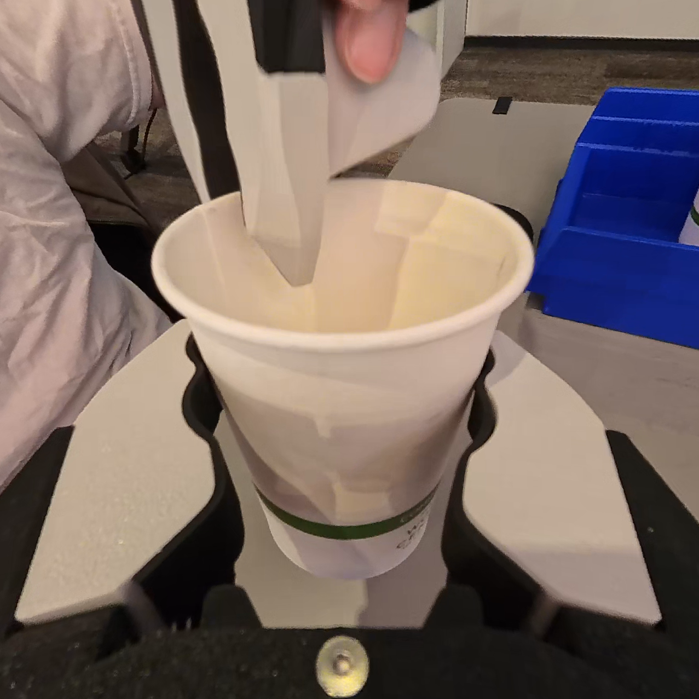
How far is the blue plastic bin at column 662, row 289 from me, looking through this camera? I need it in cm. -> 32 cm.
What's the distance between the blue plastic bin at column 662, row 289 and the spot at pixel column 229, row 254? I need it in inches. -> 13 in.
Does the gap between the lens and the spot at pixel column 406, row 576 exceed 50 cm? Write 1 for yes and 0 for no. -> 0
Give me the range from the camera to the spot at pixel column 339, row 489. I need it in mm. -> 108 mm.
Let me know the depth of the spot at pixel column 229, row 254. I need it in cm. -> 13 cm.
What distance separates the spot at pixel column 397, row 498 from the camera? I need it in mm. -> 116 mm.
